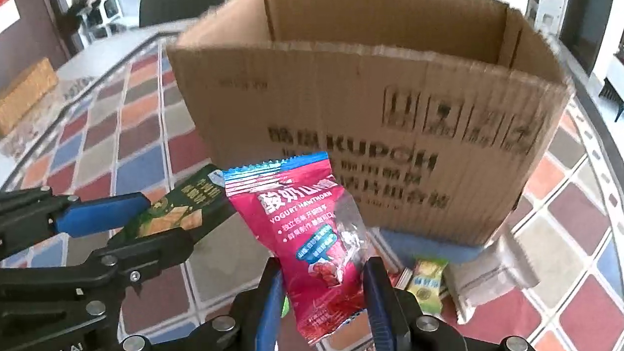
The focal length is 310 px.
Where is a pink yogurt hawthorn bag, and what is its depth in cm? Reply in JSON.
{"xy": [314, 233], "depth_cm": 10.6}
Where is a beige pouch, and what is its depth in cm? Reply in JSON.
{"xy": [489, 277], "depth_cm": 16.7}
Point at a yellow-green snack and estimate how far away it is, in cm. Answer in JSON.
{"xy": [426, 281], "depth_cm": 19.2}
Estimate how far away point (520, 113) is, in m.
0.119
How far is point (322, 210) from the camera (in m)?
0.112
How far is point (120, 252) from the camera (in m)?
0.099
